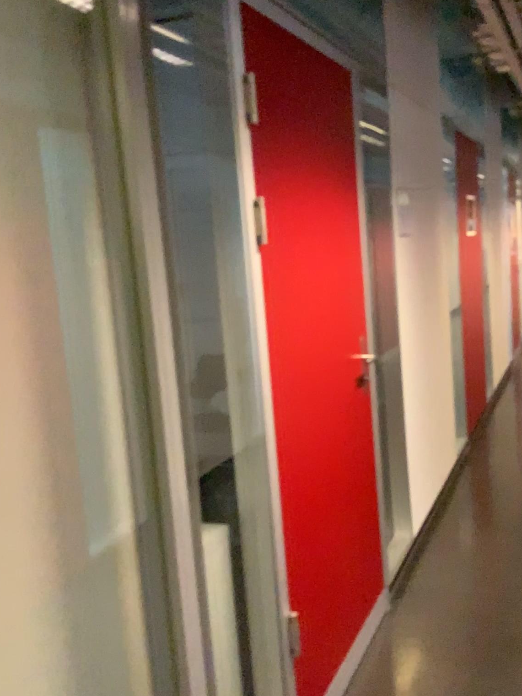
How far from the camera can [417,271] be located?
355 centimetres

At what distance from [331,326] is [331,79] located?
834 mm

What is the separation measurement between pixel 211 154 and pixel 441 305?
8.53ft

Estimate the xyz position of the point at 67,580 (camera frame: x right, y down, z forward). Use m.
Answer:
(-0.31, 0.37, 1.18)

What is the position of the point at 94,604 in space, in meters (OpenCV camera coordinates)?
(-0.28, 0.44, 1.25)

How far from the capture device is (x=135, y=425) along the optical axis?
1.26 meters

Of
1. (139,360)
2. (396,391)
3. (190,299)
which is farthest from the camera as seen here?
(396,391)

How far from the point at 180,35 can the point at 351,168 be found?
104cm

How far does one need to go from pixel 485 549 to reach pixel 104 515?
2544mm

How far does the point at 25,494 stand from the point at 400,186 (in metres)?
2.55

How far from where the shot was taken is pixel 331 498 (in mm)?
2355

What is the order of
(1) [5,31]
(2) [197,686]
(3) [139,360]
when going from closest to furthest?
(1) [5,31] < (3) [139,360] < (2) [197,686]

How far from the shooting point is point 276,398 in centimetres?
195

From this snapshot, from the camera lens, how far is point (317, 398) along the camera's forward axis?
2266mm

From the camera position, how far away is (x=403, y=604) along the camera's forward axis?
2.93 metres

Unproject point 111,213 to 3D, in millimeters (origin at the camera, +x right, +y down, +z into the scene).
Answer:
(-243, -220, 1190)

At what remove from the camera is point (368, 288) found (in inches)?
121

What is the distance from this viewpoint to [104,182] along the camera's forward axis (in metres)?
1.19

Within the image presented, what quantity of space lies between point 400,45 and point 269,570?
254 cm

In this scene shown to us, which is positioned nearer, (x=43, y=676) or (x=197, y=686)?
(x=43, y=676)

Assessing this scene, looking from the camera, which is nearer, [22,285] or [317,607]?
[22,285]

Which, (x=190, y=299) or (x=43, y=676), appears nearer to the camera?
(x=43, y=676)

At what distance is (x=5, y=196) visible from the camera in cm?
107
